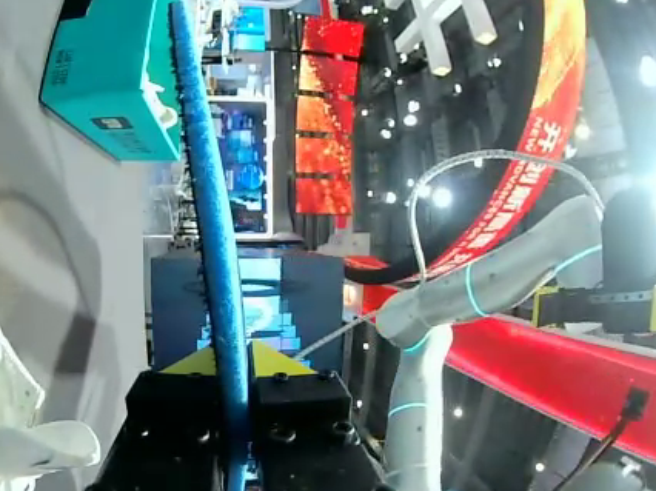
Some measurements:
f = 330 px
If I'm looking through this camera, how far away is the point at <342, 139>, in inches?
Roughly 293.4 inches from the viewpoint.
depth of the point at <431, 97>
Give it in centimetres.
I'd estimate 590.3 centimetres.
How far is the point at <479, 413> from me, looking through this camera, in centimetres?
478.1 centimetres or so.
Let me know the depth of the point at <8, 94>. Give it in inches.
Somewhere near 7.1 inches.
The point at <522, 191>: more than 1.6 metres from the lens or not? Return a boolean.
true
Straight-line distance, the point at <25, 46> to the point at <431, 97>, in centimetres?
About 680.1 centimetres.
